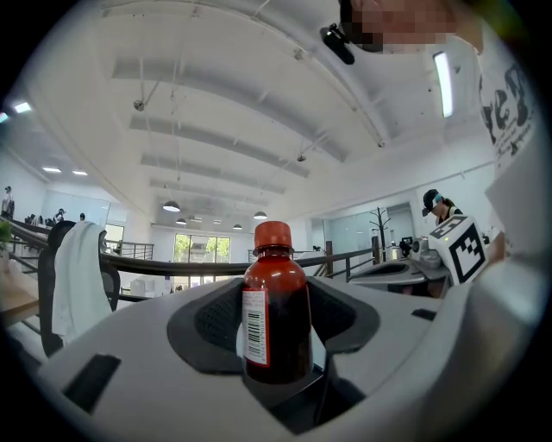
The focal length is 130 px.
camera to point (x=381, y=135) longer than camera to point (x=370, y=198)?
1) No
2) Yes
Answer:
1) No
how far point (x=370, y=198) from point (x=169, y=122)
1) 3.60 m
2) 5.27 m
Answer:
2) 5.27 m
How far apart are point (x=195, y=117) and point (x=255, y=186) in real space, point to point?
1) 3.12 m
2) 1.51 m
3) 4.49 m
4) 2.17 m
Answer:
1) 3.12 m
Which of these is closer to the viewer: point (x=269, y=108) or point (x=255, y=186)?
1) point (x=255, y=186)
2) point (x=269, y=108)
Answer:
2) point (x=269, y=108)
distance from camera to point (x=195, y=117)?
1) 2.13 m
2) 4.59 m
Answer:
1) 2.13 m
depth of point (x=169, y=122)
1) 0.96 m
2) 2.04 m
3) 0.45 m
4) 4.36 m
Answer:
2) 2.04 m
How far is point (x=279, y=176) from me, looking through this camera?
1) 3.26 m
2) 2.26 m
3) 6.78 m
4) 4.70 m
Answer:
4) 4.70 m
